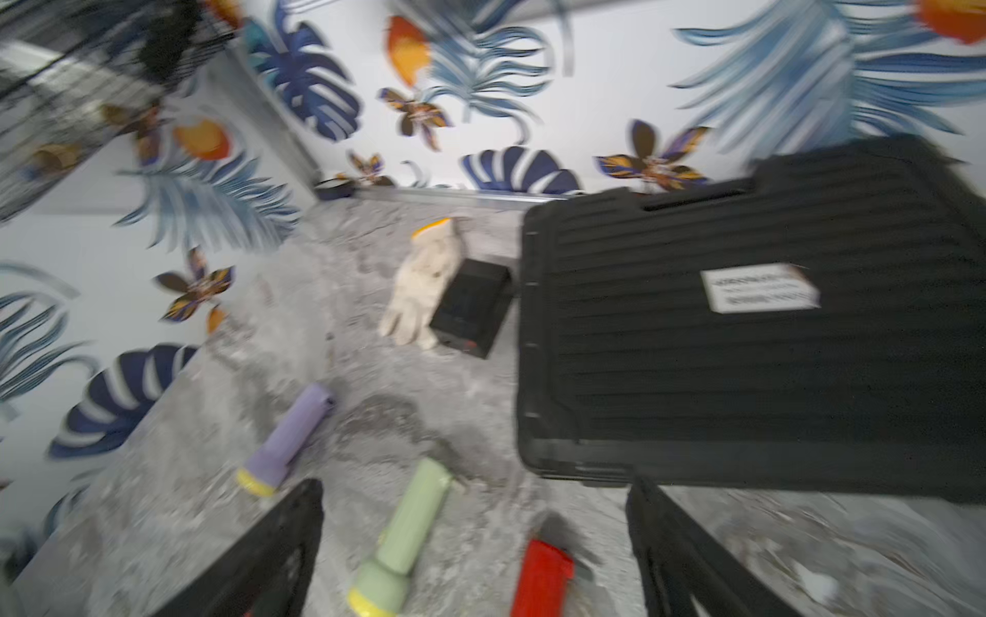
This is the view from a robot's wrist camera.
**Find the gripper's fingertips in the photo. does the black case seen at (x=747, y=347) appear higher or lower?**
The black case seen at (x=747, y=347) is higher in the photo.

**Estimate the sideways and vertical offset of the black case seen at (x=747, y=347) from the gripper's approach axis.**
To center the black case seen at (x=747, y=347) on the tool axis, the gripper moves 200 mm to the right and 55 mm down.

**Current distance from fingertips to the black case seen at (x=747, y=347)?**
The black case seen at (x=747, y=347) is 259 mm away.

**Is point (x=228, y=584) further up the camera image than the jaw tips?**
No.

